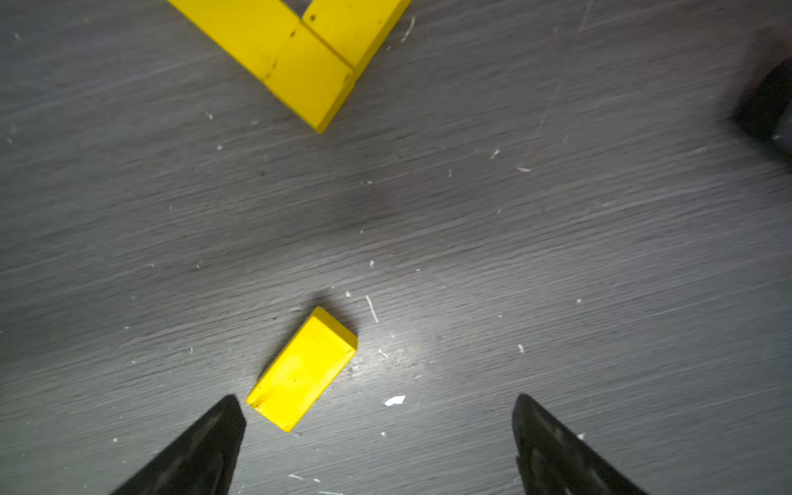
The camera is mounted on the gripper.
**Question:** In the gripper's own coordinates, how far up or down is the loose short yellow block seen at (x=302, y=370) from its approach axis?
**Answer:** 0.031 m down.

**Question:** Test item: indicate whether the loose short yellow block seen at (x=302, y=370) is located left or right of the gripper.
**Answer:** Left.

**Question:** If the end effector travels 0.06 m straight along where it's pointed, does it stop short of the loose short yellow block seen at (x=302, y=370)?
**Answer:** No.

